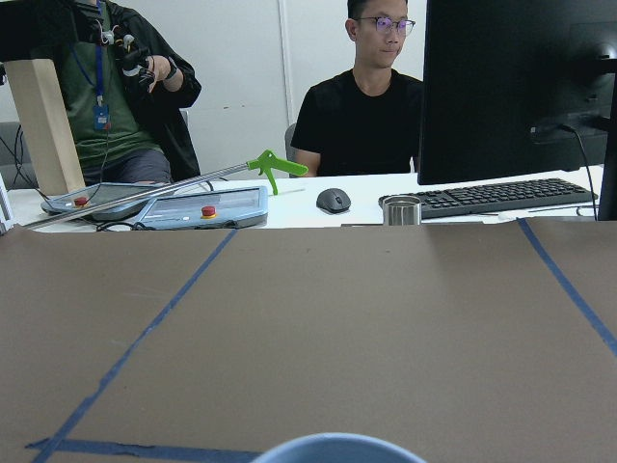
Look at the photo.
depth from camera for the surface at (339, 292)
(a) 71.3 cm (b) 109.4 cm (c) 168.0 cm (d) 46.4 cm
(d)
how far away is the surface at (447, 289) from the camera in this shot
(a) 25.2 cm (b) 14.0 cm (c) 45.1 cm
(c)
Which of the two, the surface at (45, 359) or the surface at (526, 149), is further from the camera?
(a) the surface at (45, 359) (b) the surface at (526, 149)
(b)
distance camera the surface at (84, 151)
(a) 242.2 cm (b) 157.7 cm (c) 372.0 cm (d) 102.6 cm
(b)
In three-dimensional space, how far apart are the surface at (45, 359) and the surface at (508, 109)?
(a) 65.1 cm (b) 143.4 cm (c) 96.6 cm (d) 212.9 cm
(a)
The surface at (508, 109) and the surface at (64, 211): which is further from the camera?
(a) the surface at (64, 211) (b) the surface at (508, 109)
(a)
